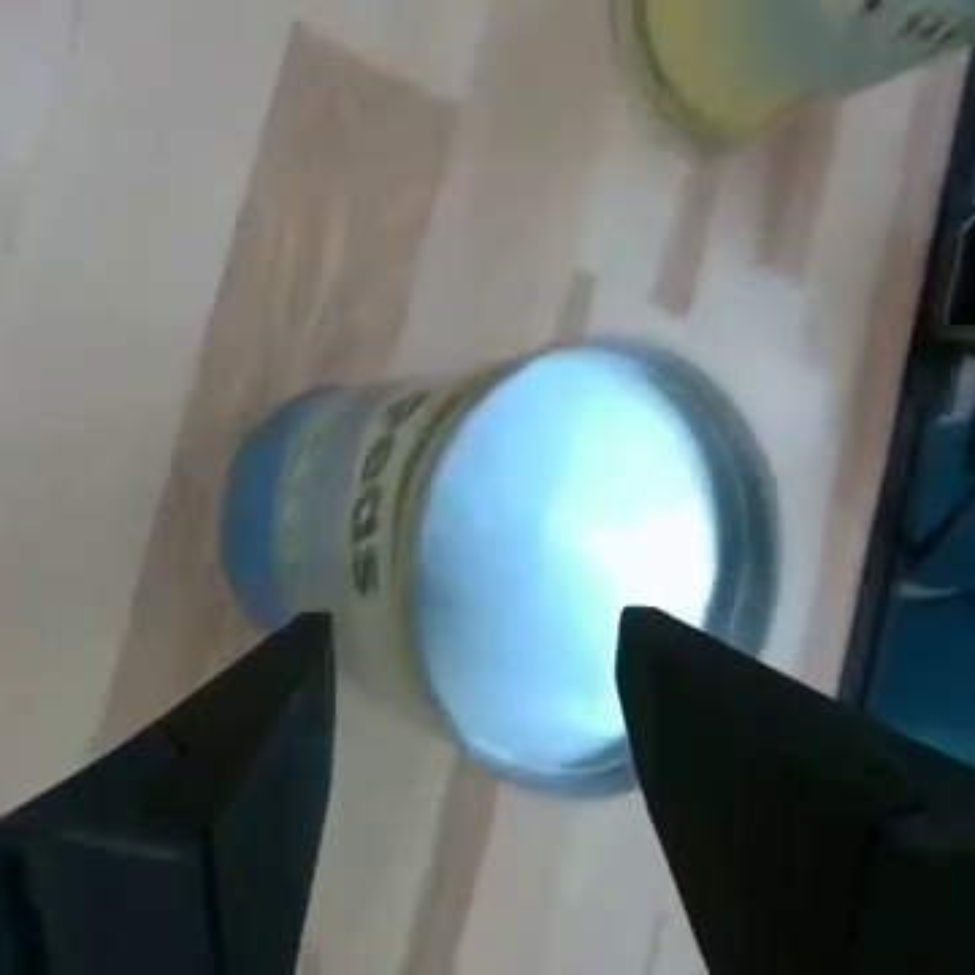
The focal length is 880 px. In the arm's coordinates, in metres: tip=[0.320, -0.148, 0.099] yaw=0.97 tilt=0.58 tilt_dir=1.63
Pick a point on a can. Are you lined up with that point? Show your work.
Can: pixel (499, 502)
Where the gripper would land: (421, 632)
Gap right in the picture ≈ 0.012 m
Gap up in the picture ≈ 0.018 m
Picture right, in the arm's axes = (cos(yaw), sin(yaw)) = (cos(0.97), sin(0.97)) = (0.565, 0.825)
Picture up, in the arm's axes = (-sin(yaw), cos(yaw)) = (-0.825, 0.565)
Move = gap right × picture right + gap up × picture up = 0.012 × (0.565, 0.825) + 0.018 × (-0.825, 0.565) = (-0.008, 0.020) m
New position = tip + move = (0.320, -0.148) + (-0.008, 0.020) = (0.312, -0.128) m
Length of the move = √((-0.008)² + 0.020²) = 0.022 m
Lined up (within 0.02 m)? 0.022 ≥ 0.02, so no
